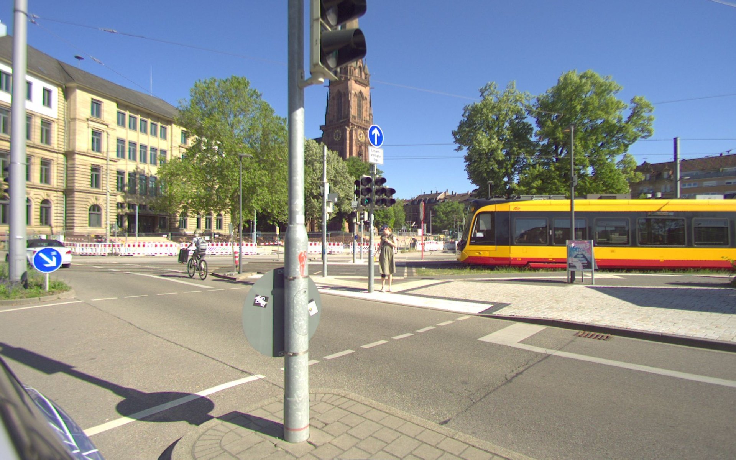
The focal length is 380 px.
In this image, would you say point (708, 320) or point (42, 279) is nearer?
point (708, 320)

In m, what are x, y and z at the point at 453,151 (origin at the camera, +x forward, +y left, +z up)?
(50.64, -12.10, 9.95)

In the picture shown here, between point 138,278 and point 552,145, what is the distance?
4845cm

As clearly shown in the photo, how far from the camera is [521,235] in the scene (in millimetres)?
17911

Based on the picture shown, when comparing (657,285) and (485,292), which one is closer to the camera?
(485,292)

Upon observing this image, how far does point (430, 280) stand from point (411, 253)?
969 inches

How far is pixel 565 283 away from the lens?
11391 mm

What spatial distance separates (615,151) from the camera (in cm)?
4151

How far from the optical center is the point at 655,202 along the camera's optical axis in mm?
17032

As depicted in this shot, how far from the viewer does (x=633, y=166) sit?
45.8 meters

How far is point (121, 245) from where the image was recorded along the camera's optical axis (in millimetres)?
39704

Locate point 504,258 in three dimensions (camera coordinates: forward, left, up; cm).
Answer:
(1767, -656, -134)

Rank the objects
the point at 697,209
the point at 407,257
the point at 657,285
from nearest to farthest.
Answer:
the point at 657,285 < the point at 697,209 < the point at 407,257

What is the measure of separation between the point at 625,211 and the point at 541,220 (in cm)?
369

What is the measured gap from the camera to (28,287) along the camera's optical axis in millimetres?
10091

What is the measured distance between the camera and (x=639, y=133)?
43847 mm

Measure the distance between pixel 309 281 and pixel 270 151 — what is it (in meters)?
35.8

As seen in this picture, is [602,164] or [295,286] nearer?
[295,286]

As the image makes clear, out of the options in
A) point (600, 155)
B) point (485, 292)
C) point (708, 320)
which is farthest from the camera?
point (600, 155)

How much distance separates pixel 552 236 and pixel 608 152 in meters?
31.4

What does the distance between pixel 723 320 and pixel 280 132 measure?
27.1ft

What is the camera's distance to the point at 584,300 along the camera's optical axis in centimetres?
858

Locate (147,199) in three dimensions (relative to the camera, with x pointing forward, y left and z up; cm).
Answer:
(5659, 3173, 416)
